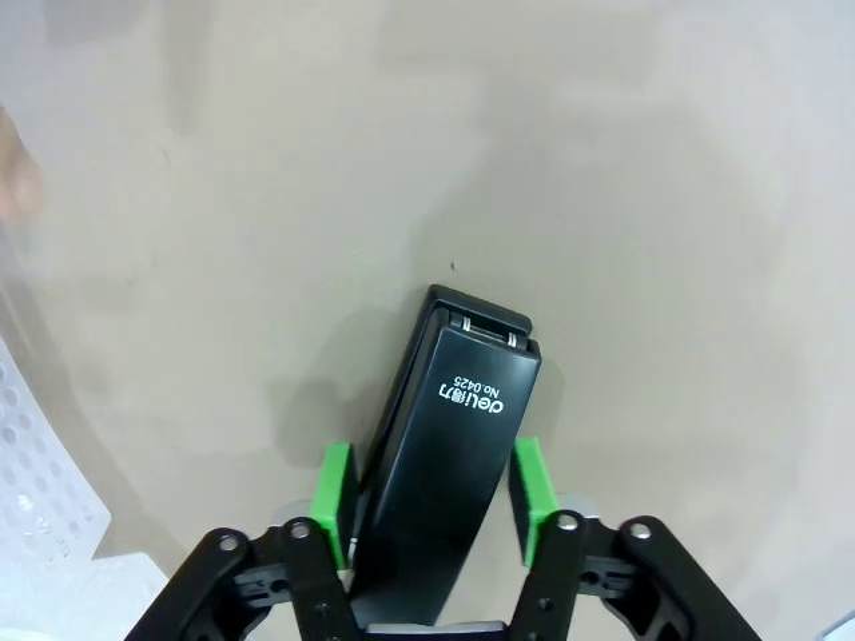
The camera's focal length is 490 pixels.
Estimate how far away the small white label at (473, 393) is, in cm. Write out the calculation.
Actual size ≈ 1.6 cm
Opposite edges: (442, 384), (503, 403)
Apparent size = sqrt((503 - 442)^2 + (403 - 384)^2) = 64 px
Depth = focal length * actual size / apparent size = 490 * 1.6 / 64 = 12.2 cm
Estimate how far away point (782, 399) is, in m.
0.157
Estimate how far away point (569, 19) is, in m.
0.113
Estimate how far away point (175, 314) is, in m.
0.145
